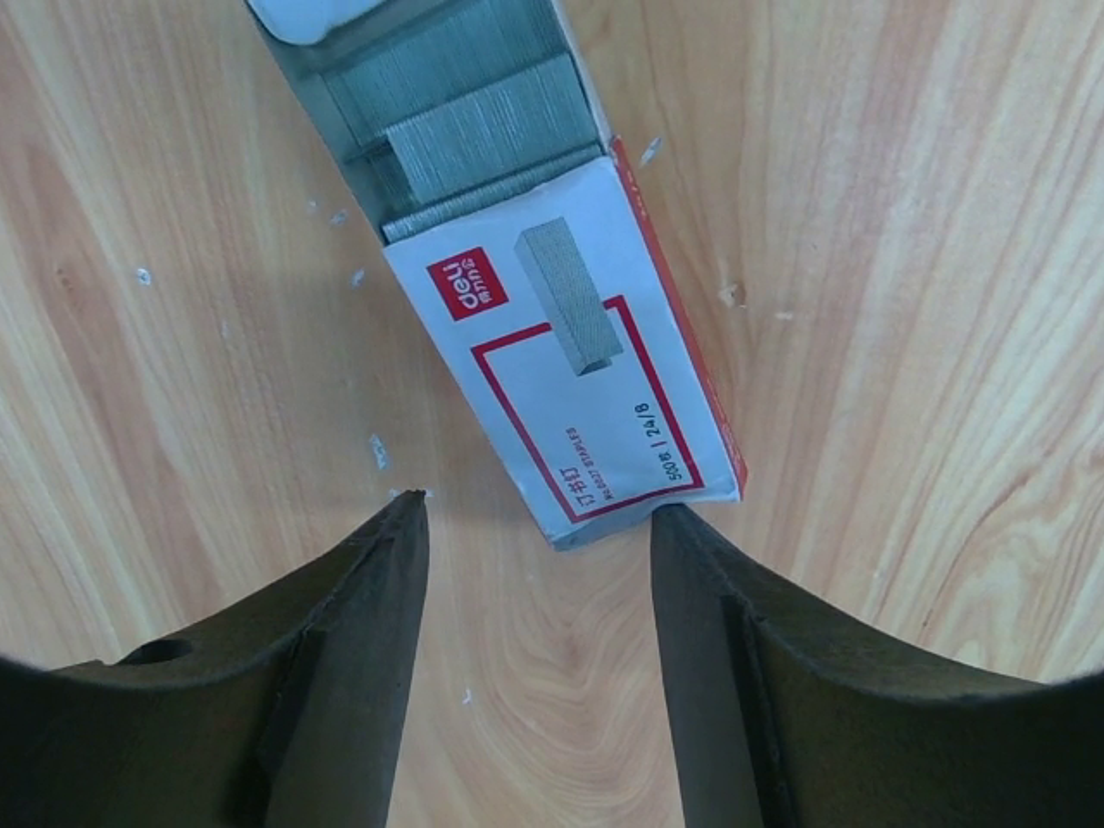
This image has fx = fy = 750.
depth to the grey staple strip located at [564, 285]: 11 cm
